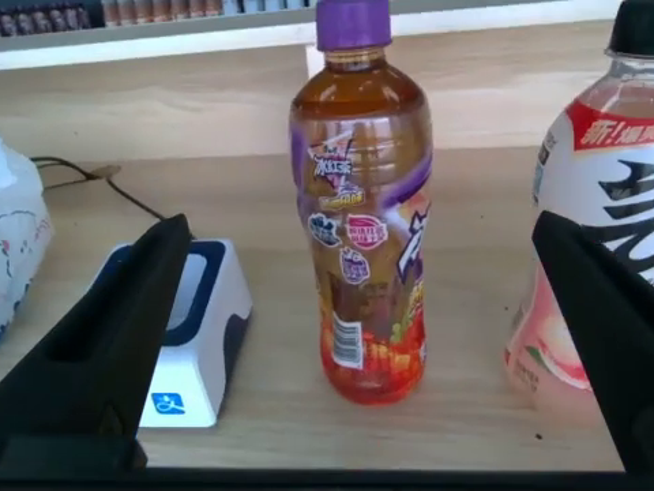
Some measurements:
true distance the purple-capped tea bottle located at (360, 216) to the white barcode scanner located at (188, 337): 4.7 in
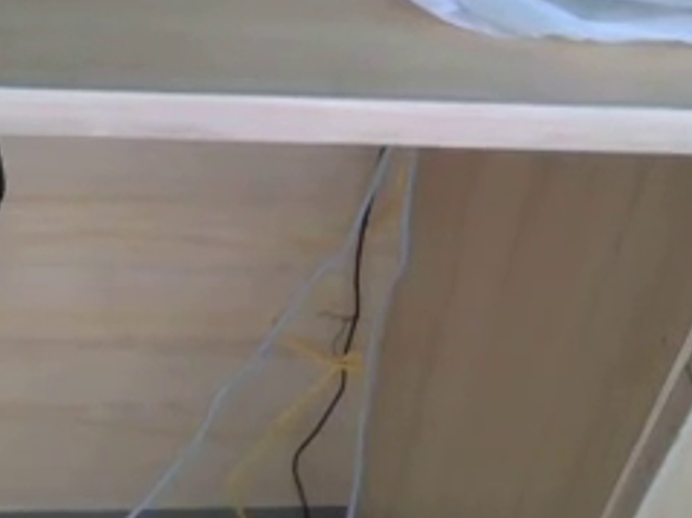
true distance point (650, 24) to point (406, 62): 3.7 in
